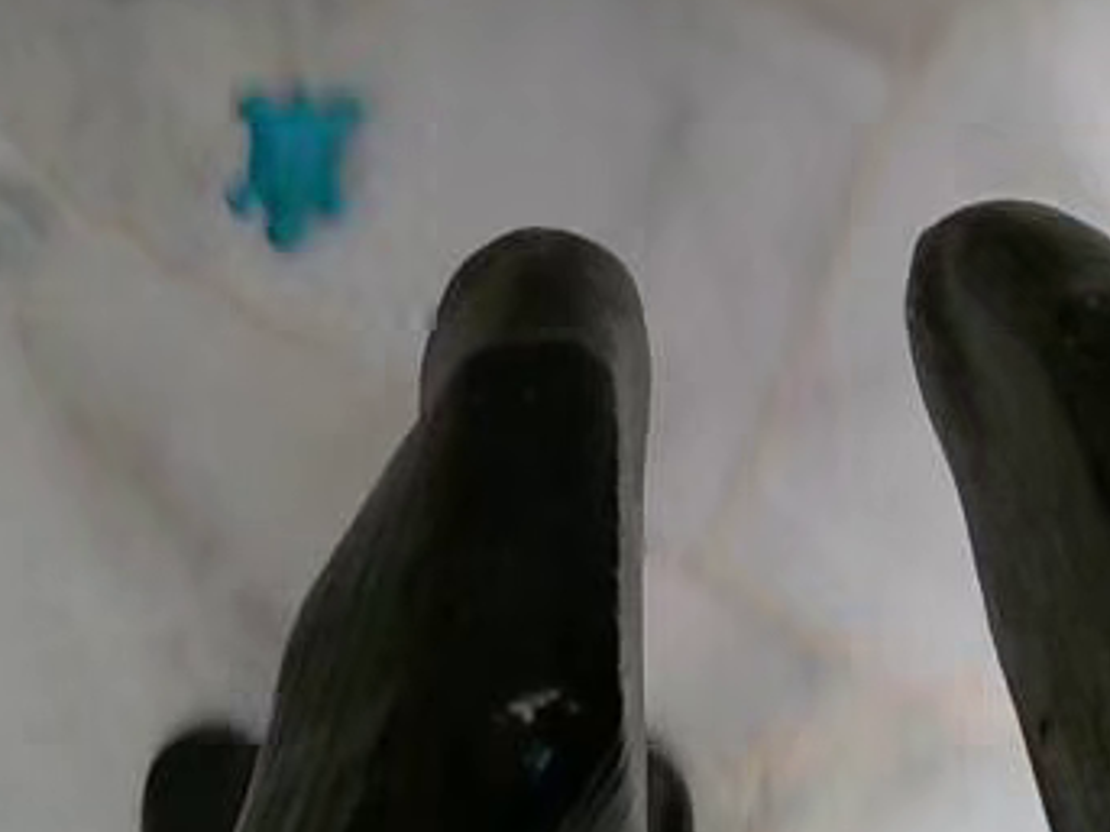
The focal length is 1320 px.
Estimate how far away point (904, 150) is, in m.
0.70
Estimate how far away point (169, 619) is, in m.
0.68
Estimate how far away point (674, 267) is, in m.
0.70
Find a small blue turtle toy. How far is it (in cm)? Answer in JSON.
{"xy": [302, 134], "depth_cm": 72.6}
